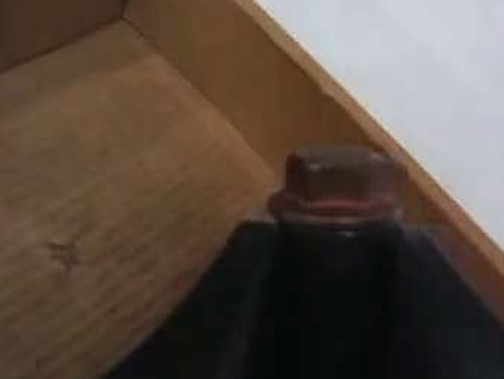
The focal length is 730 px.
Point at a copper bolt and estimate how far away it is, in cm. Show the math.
Position in the image: (339, 182)
Endpoints: (284, 183), (403, 183)
Size in the image = 403 - 284 = 119 px
Real size ≈ 1.9 cm
Distance = focal length × real size / size in the image = 730 × 1.9 / 119 = 11.7 cm
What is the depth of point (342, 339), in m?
0.101
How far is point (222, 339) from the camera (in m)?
0.081
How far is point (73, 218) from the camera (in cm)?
19.1
